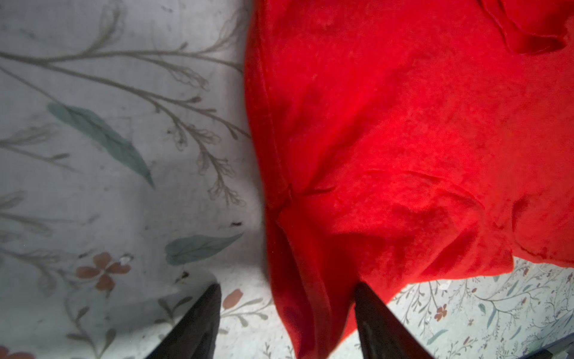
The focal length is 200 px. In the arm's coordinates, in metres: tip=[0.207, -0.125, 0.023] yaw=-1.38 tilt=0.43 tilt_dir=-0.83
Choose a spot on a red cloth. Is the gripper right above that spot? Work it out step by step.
Red cloth: at (411, 121)
Going straight down, the gripper lands at: (283, 291)
Error right in the picture ~ 0.068 m
Error up in the picture ~ 0.074 m
Picture right, in the arm's axes = (cos(yaw), sin(yaw)) = (cos(-1.38), sin(-1.38)) = (0.190, -0.982)
Picture up, in the arm's axes = (-sin(yaw), cos(yaw)) = (0.982, 0.190)
Move = error right * picture right + error up * picture up = 0.068 * (0.190, -0.982) + 0.074 * (0.982, 0.190) = (0.086, -0.053) m
Target = tip + move = (0.207, -0.125) + (0.086, -0.053) = (0.293, -0.178) m
Length of the move = sqrt(0.086**2 + (-0.053)**2) = 0.101 m
Lined up (within 0.02 m)? 0.101 >= 0.02, so no
